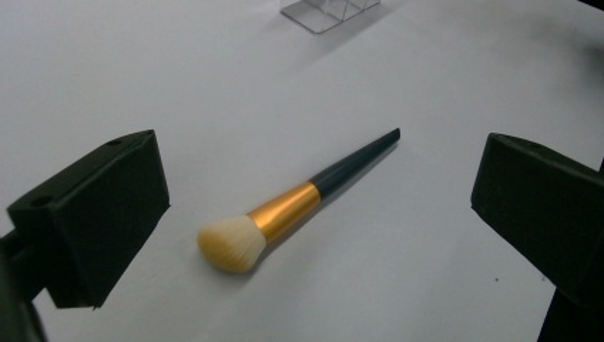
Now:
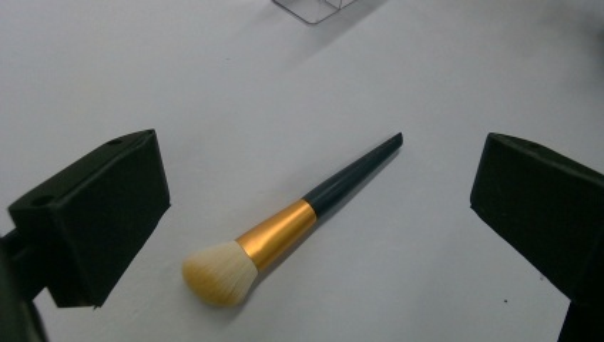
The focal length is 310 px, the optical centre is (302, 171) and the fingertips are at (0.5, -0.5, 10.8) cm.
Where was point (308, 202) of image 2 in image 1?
[314, 184]
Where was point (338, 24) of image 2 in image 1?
[341, 34]
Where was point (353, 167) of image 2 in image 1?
[354, 156]
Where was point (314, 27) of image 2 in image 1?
[319, 37]
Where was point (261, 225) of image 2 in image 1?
[270, 203]
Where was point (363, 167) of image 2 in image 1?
[364, 157]
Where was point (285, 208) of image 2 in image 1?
[291, 189]
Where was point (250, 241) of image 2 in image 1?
[259, 215]
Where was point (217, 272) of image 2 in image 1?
[229, 239]
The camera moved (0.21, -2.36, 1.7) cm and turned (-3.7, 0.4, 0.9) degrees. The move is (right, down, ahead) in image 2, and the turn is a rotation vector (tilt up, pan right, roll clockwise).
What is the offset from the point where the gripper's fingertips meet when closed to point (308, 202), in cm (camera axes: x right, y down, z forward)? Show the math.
Same point in image 1: (314, 184)
Lens distortion: small
Without the rotation = (314, 184) rotated by (3.7, -0.4, -0.9) degrees = (312, 164)
Shift in y = 164 − 202 = -38 px
Pixels from centre = 164 − 171 = -7 px
Depth = (focal length × move down − pixels from centre × move ahead) ÷ shift = (310 × (-2.36) − (-7) × 1.7) ÷ (-38) = (-731.6 − (-11.9)) ÷ (-38) = -719.7 ÷ (-38) = 18.9 cm
Right of the camera = (x − centre x) × depth ÷ focal length = (308 − 302) × 18.9 ÷ 310 = 0.4 cm
Down from the camera = (y − centre y) × depth ÷ focal length = (202 − 171) × 18.9 ÷ 310 = 1.9 cm
From the fingertips = (right, down, depth) − fingertips = (0.4, 1.9, 18.9) − (0.5, -0.5, 10.8) = (-0.1, 2.4, 8.1) cm
If I closed now, would that point be between the fingertips? no
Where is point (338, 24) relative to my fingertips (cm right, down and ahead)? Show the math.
Same point in image 1: (341, 34)
Lens distortion: small
Without the rotation = (341, 34) rotated by (3.7, -0.4, -0.9) degrees = (338, 9)
Shift in y = 9 − 24 = -15 px
Pixels from centre = 9 − 171 = -162 px
Depth = (focal length × move down − pixels from centre × move ahead) ÷ shift = (310 × (-2.36) − (-162) × 1.7) ÷ (-15) = (-731.6 − (-275.4)) ÷ (-15) = -456.2 ÷ (-15) = 30.4 cm
Right of the camera = (x − centre x) × depth ÷ focal length = (338 − 302) × 30.4 ÷ 310 = 3.5 cm
Down from the camera = (y − centre y) × depth ÷ focal length = (24 − 171) × 30.4 ÷ 310 = -14.4 cm
From the fingertips = (right, down, depth) − fingertips = (3.5, -14.4, 30.4) − (0.5, -0.5, 10.8) = (3.0, -13.9, 19.6) cm
If I closed now, would that point be between the fingertips? no
